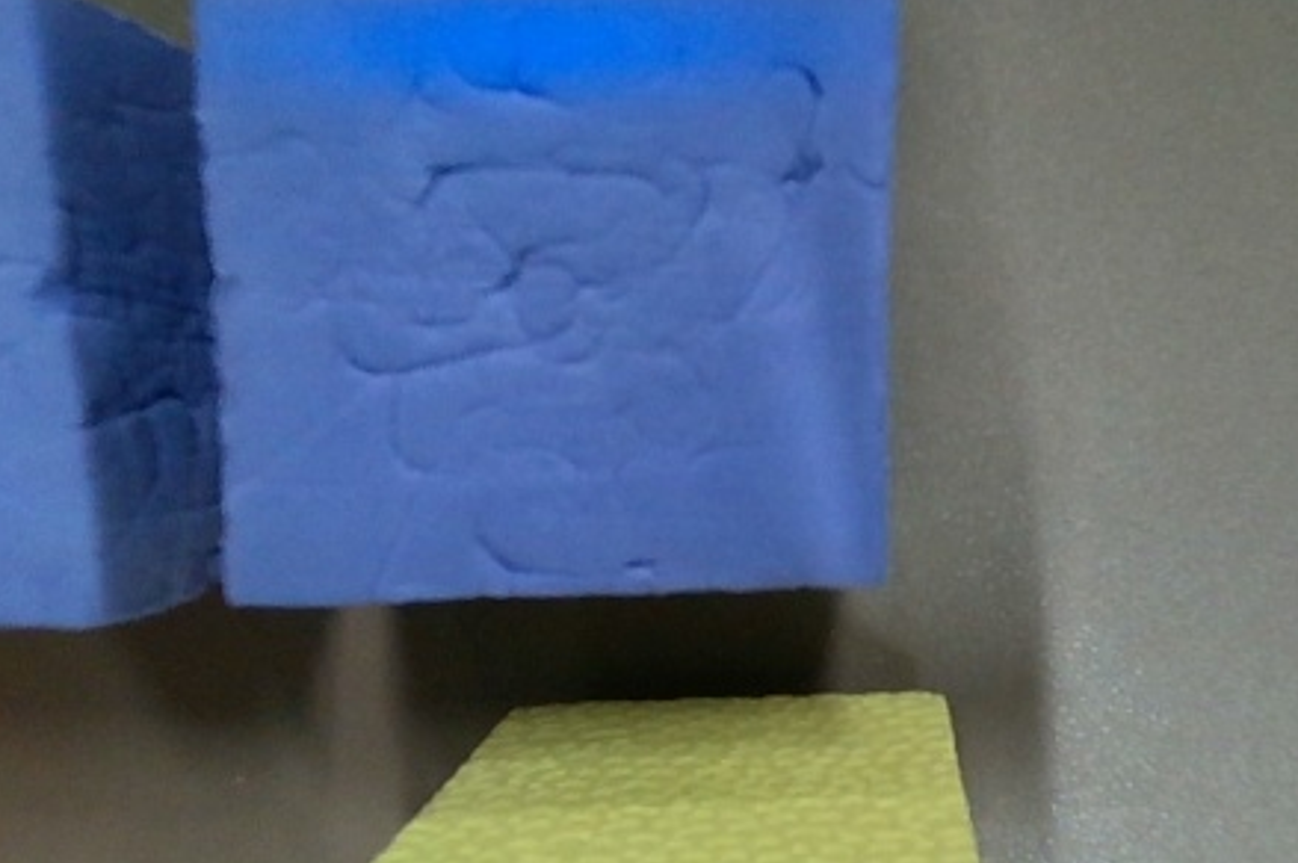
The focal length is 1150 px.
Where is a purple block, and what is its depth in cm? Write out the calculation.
Location: (551, 193)
Endpoints: (217, 277), (885, 257)
Size in pixels = √((885 − 217)² + (277 − 257)²) = 668 px
Real size ≈ 6.0 cm
Depth = focal length × real size ÷ size in pixels = 1150 × 6.0 ÷ 668 = 10.3 cm
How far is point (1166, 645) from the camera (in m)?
0.166
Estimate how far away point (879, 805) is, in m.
0.122
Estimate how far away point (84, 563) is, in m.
0.107
